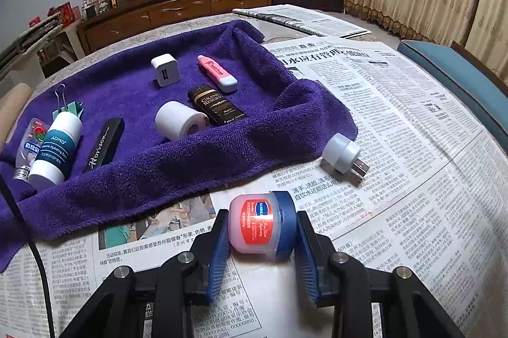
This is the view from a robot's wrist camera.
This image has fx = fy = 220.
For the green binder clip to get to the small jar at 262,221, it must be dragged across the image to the right.
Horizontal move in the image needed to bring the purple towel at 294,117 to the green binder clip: left.
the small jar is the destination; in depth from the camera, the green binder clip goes closer
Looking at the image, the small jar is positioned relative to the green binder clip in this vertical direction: down.
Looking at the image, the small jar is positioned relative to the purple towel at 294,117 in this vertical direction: down.
